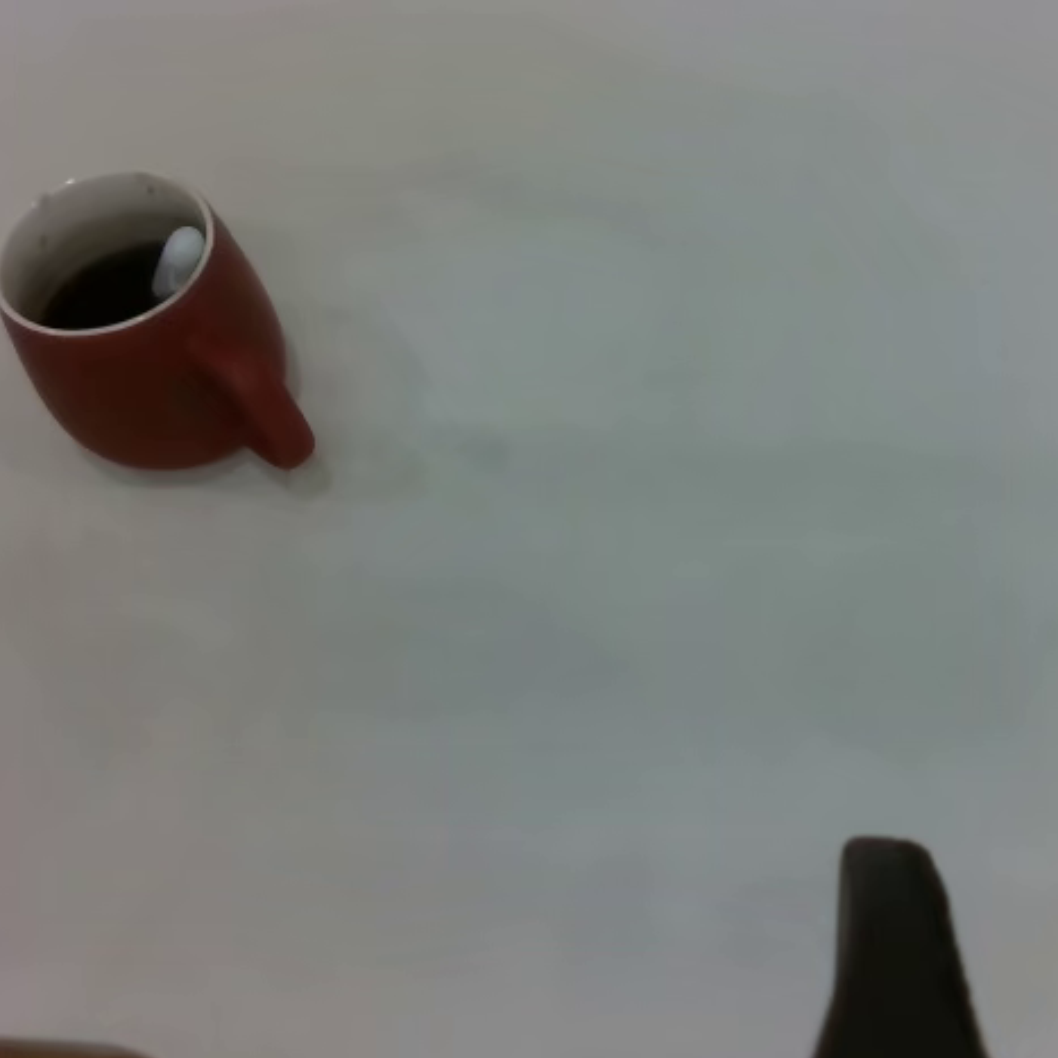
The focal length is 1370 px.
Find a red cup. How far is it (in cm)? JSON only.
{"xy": [175, 386], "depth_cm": 53.2}
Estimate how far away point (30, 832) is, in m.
0.49
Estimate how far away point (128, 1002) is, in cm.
46.1
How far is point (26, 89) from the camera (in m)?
0.67
